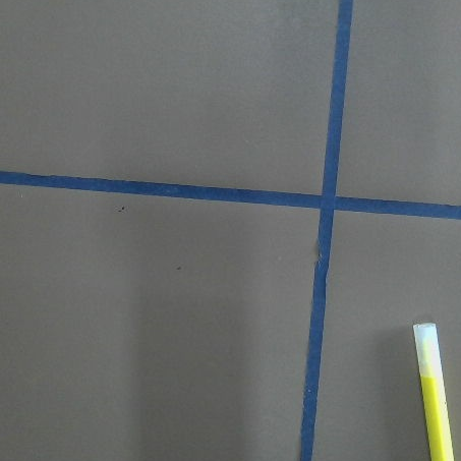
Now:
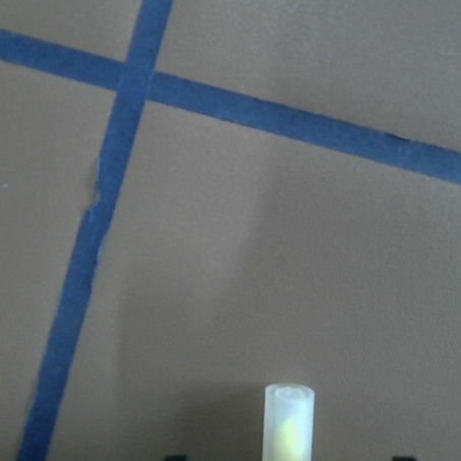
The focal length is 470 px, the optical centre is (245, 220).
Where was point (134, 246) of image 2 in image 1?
[341, 274]
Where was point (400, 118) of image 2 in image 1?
[450, 196]
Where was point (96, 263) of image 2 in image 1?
[325, 284]
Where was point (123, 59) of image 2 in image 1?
[320, 194]
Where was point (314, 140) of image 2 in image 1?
[413, 213]
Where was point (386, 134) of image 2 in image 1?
[445, 205]
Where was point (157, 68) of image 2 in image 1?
[336, 195]
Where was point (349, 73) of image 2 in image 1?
[423, 181]
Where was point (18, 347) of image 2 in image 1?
[298, 327]
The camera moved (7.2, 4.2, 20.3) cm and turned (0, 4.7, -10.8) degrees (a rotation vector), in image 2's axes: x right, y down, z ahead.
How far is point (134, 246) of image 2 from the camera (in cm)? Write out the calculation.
Same point in image 1: (341, 274)
Lens distortion: small
Without the rotation = (341, 274) rotated by (0, -4.7, 10.8) degrees = (290, 287)
Shift in x = 290 - 134 = 156 px
Pixels from centre = 290 - 245 = 45 px
Depth = (focal length * move right - pixels from centre * move ahead) / shift = (470 * 7.2 - 45 * 20.3) / 156 = (3384 - 913.5) / 156 = 2470.5 / 156 = 15.8 cm
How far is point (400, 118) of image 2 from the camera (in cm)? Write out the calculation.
Same point in image 1: (450, 196)
Lens distortion: small
Without the rotation = (450, 196) rotated by (0, -4.7, 10.8) degrees = (407, 231)
Shift in y = 231 - 118 = 113 px
Pixels from centre = 231 - 220 = 11 px
Depth = (focal length * move down - pixels from centre * move ahead) / shift = (470 * 4.2 - 11 * 20.3) / 113 = (1974 - 223.3) / 113 = 1750.7 / 113 = 15.5 cm
